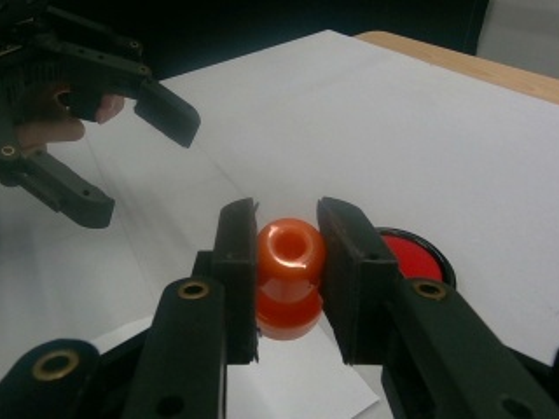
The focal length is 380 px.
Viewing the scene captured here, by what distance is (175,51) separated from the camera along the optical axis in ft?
1.961

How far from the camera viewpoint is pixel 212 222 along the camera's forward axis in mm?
277

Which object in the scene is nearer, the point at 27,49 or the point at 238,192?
the point at 27,49

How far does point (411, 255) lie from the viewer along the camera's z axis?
224 millimetres

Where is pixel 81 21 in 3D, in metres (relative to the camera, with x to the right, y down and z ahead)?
(-0.112, -0.106, 0.206)

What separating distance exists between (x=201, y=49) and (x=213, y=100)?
24.2cm

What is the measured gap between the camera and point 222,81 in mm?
470

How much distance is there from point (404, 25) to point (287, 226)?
1.185m

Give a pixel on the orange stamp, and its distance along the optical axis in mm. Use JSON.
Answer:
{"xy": [289, 274], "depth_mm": 87}

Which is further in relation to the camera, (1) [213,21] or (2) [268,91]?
(1) [213,21]

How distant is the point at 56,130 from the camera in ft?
0.752

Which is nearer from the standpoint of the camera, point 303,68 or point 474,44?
point 303,68

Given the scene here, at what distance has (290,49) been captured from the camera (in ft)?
1.746

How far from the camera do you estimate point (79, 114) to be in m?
0.224

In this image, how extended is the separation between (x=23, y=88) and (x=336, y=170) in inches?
8.73

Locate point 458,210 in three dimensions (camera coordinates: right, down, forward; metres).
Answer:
(0.122, 0.001, 0.268)

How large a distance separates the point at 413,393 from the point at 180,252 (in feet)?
0.696

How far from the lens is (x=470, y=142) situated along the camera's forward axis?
13.00 inches
